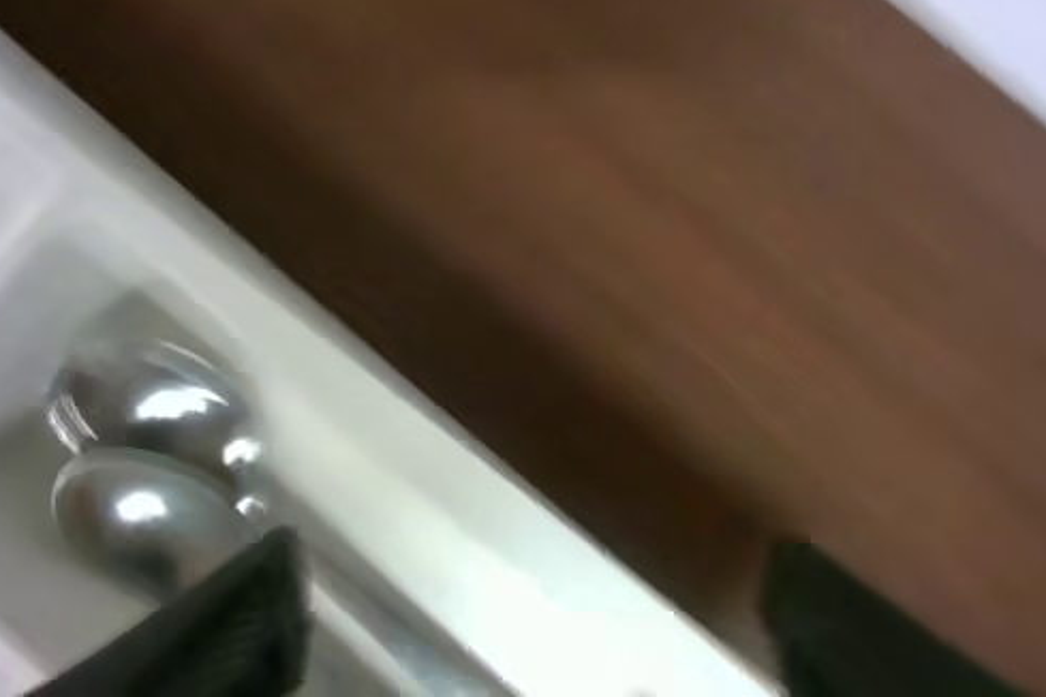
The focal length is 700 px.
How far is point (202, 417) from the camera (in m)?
0.233
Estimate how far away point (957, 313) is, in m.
0.242
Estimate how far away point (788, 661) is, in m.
0.085
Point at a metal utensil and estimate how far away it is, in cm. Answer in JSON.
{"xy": [148, 522], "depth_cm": 22.3}
